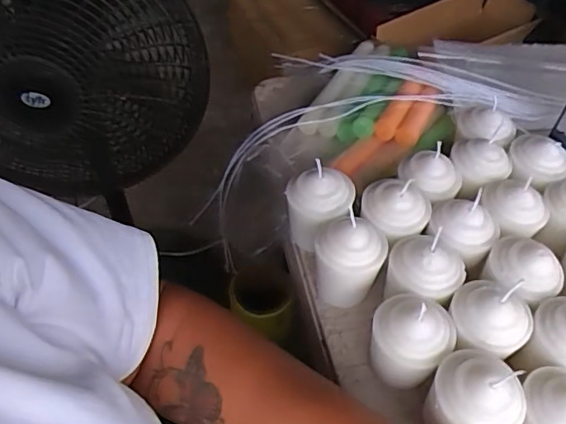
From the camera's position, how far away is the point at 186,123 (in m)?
0.770

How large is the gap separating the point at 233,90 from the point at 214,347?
156.4 centimetres

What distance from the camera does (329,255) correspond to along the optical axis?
0.406 metres

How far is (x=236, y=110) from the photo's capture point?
1.822 meters

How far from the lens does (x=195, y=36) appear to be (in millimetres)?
707

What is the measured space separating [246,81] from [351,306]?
4.860 feet

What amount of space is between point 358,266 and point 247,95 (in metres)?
1.481

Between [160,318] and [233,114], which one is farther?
[233,114]

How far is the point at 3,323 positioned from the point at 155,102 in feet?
1.696

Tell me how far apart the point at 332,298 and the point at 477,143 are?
20.7 centimetres

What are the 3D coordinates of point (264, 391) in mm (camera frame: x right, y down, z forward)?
(-13, 121, 351)

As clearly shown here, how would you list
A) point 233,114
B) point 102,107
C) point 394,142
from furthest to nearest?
point 233,114, point 102,107, point 394,142

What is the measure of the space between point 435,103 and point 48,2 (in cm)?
47.1

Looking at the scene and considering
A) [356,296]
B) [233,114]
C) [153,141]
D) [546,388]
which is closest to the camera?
[546,388]

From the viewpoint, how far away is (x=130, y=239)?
367 millimetres

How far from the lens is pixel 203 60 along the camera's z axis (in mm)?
723

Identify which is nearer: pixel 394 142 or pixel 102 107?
pixel 394 142

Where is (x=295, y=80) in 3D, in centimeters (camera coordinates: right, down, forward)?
(1.6, -16.9, 66.6)

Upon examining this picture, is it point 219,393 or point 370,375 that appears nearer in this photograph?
point 219,393

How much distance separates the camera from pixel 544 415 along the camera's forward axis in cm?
33.4

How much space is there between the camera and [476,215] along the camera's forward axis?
1.397 feet

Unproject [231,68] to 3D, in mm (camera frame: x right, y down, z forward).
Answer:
(-183, -508, 1845)

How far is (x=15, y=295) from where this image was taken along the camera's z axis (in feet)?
0.862
